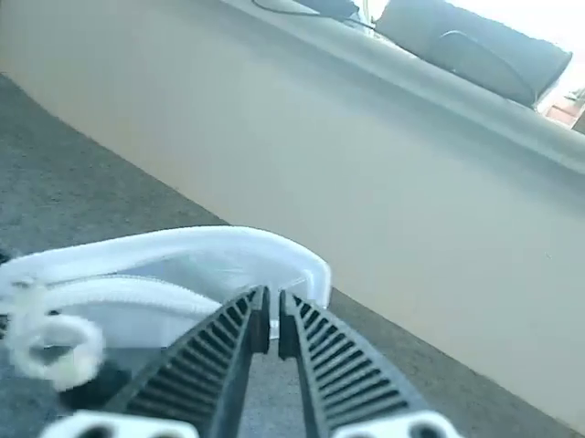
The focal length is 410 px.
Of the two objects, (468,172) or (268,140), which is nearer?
(468,172)

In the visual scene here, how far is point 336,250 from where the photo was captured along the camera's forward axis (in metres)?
0.51

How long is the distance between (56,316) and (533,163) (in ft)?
1.37

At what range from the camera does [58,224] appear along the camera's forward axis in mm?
392

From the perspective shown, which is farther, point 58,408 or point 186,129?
point 186,129

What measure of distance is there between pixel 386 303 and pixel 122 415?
45.2 centimetres

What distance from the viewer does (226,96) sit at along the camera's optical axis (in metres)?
0.51

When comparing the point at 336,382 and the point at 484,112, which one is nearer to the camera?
the point at 336,382

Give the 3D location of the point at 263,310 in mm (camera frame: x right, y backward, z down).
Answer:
(-12, -122, 27)

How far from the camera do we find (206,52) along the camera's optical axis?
1.649ft

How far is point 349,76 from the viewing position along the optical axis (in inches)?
17.73

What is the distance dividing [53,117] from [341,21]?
440mm

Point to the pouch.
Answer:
[184,265]

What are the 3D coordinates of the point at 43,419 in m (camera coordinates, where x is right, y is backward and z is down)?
(-0.146, -0.230, 0.112)

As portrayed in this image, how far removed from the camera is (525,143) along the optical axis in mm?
404

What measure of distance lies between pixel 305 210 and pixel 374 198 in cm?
8.6

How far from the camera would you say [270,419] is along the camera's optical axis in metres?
0.30

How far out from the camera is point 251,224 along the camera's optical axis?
53.2cm
